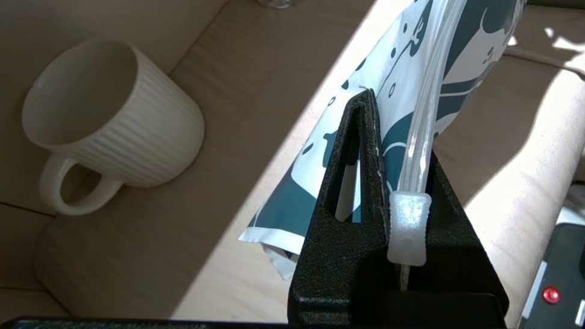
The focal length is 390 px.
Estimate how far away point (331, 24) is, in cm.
37.8
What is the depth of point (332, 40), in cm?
36.9
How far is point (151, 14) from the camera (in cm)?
35.2
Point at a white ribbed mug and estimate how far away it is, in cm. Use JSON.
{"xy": [139, 109], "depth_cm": 26.9}
